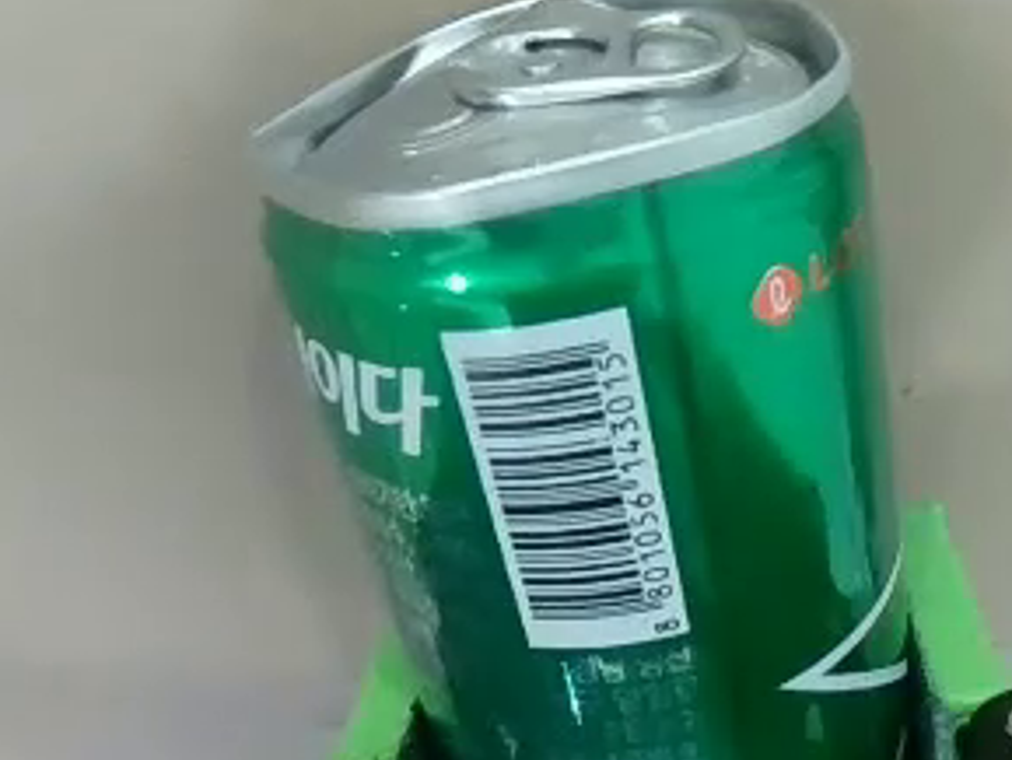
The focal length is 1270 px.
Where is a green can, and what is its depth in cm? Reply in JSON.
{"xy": [576, 260], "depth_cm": 8.8}
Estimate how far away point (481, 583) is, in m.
0.099
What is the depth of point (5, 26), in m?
0.112
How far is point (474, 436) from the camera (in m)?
0.093
